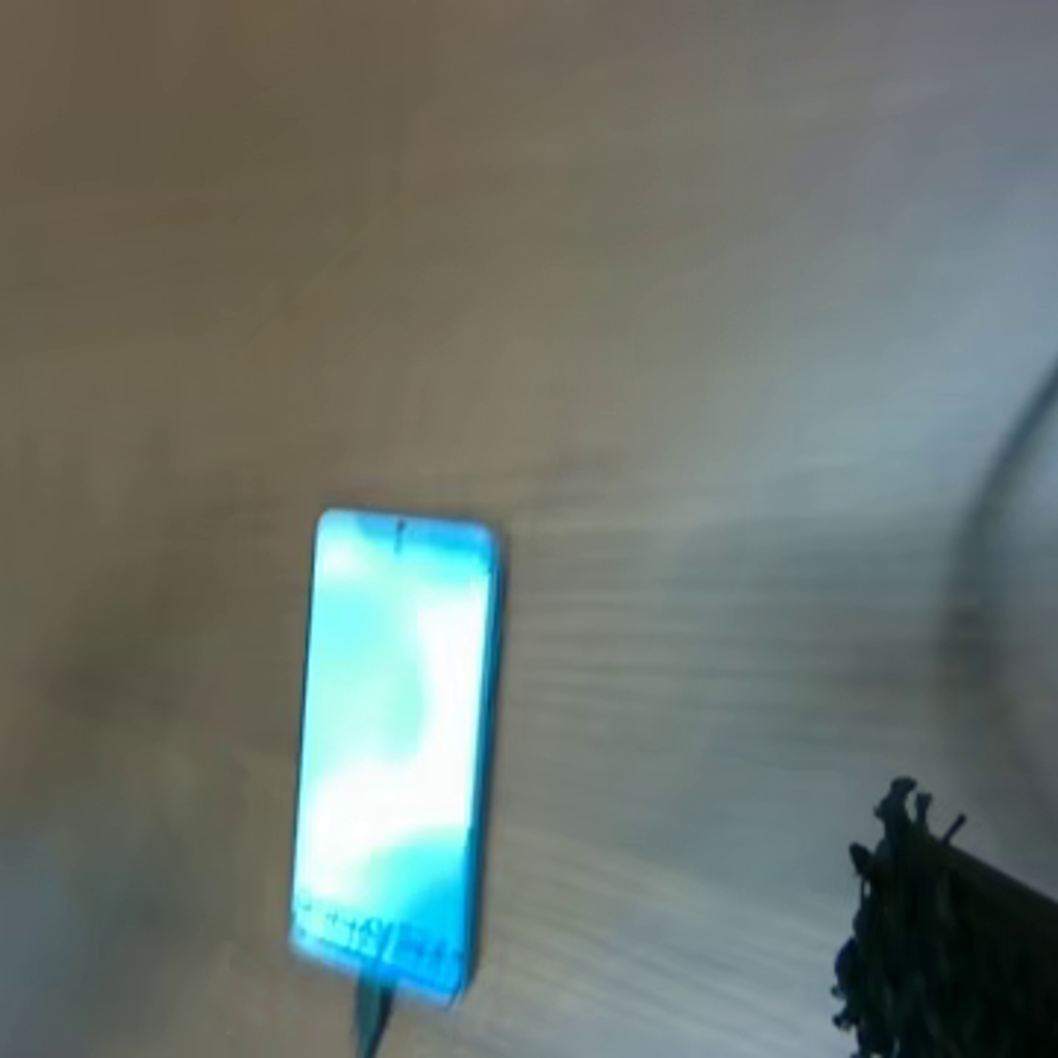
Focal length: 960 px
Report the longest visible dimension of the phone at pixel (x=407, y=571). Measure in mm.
170mm

